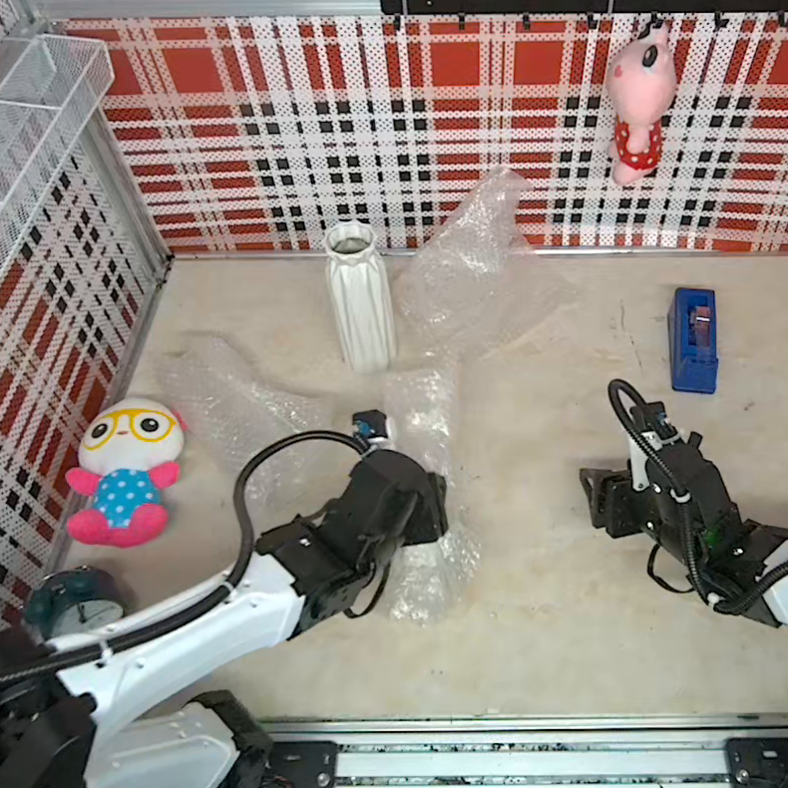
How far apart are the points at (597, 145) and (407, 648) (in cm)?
76.0
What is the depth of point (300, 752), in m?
0.762
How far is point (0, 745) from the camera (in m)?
0.451
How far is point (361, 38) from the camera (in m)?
0.975
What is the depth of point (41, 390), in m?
0.956
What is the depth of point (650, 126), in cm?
98.2
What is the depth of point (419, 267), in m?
1.193
